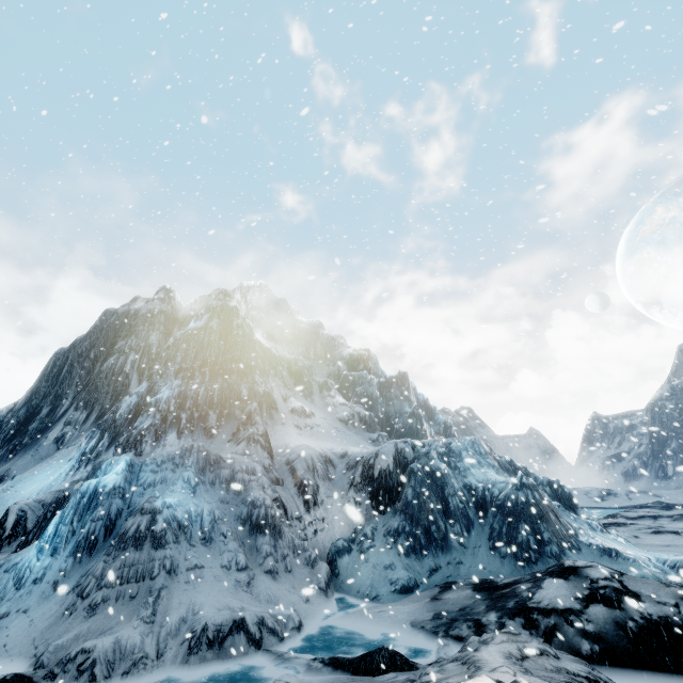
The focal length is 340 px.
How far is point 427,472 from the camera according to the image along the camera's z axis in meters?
14.3

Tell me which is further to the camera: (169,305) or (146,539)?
(169,305)

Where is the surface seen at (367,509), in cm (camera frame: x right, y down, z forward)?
(107, 686, 1393)

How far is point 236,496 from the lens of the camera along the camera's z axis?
12.0 metres

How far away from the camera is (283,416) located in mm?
24391

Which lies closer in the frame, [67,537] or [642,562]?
[67,537]

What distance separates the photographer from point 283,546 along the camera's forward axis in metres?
11.1

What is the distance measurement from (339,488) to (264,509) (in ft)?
15.3

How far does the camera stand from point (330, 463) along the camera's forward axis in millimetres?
17453

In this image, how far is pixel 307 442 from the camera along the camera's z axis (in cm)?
2139

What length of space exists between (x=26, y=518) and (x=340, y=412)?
20244 mm

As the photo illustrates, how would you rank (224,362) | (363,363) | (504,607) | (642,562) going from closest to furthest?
(504,607) → (642,562) → (224,362) → (363,363)

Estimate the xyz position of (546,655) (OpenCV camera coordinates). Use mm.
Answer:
(2923, 4472, 4859)

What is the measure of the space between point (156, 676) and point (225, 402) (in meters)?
16.7

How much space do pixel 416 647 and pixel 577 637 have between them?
122 inches

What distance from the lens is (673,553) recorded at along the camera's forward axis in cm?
1355

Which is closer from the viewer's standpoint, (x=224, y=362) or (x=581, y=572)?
(x=581, y=572)

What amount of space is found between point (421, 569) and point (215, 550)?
6578 mm

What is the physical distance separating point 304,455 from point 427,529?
22.2 ft

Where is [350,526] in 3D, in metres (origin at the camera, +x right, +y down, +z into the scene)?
(0.36, 7.25, 13.37)

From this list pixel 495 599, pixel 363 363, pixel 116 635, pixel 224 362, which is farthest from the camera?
pixel 363 363

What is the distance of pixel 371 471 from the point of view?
15.1 meters

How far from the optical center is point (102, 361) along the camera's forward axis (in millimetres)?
31828
